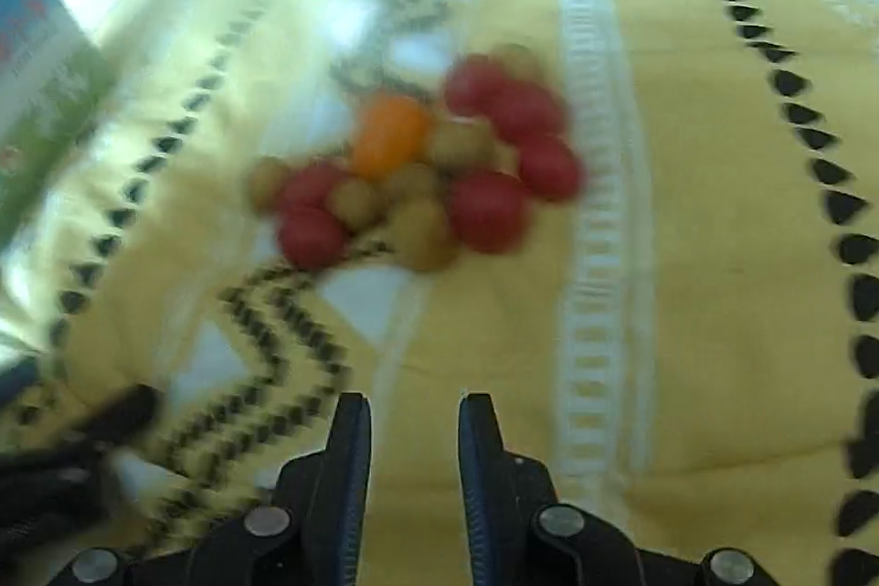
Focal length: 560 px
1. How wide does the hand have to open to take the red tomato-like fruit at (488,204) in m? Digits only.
0.027
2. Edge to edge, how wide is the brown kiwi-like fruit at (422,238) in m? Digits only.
0.022
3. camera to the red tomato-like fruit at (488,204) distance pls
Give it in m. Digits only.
0.188
